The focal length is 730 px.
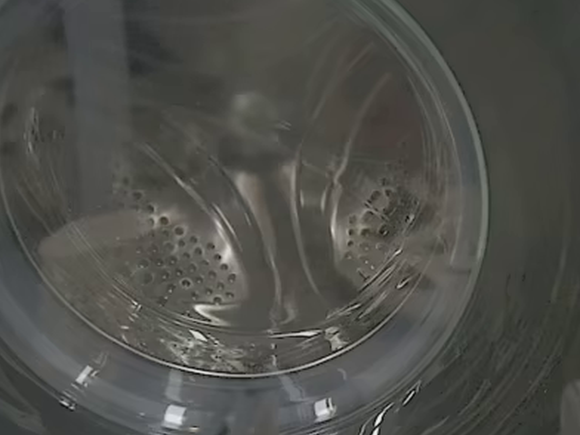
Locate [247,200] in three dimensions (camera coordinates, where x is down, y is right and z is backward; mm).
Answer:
(-9, -24, -474)

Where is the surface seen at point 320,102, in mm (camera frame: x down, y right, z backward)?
(-65, 20, -436)

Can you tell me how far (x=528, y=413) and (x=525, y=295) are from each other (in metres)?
0.076

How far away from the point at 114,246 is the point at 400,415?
21.1 cm

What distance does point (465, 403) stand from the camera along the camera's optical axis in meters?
0.429

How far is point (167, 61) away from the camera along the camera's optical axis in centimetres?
44.0

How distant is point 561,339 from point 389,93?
0.575 ft

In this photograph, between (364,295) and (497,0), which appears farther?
(364,295)

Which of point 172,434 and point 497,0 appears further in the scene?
point 172,434

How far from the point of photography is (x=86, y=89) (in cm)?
45.3

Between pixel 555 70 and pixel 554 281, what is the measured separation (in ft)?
0.392

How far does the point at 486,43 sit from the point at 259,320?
0.770 ft

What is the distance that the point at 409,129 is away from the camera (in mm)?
427

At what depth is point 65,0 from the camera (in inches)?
16.43

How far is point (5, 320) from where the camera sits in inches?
18.38

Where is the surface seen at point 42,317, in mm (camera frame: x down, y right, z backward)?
(64, -151, -483)

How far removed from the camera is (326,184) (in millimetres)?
460

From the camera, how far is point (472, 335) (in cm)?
42.9

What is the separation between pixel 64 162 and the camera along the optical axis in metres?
0.473

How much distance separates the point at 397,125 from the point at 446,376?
0.157 m
